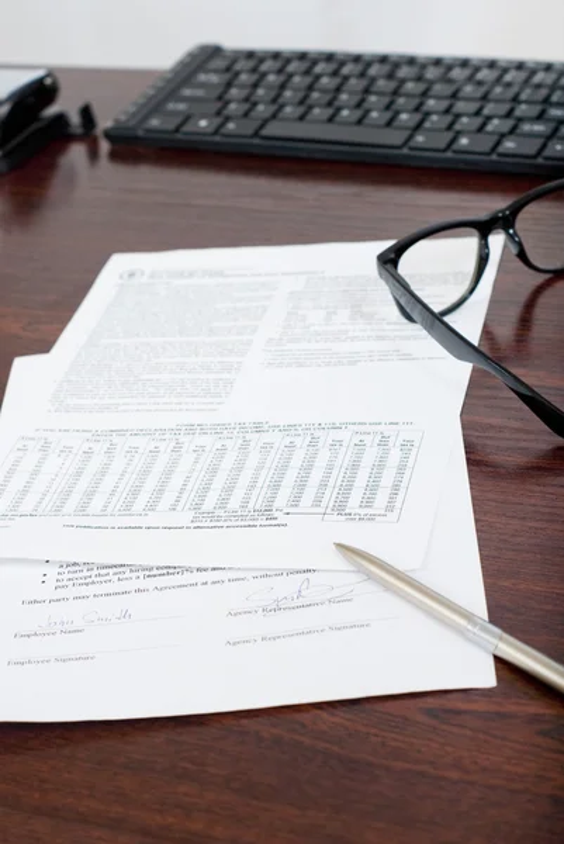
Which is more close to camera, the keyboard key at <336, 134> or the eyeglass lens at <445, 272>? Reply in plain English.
The eyeglass lens is nearer.
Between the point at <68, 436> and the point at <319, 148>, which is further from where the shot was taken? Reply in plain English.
The point at <319, 148>, I'd say.
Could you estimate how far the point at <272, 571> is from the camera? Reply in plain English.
The depth is 76.4 cm.
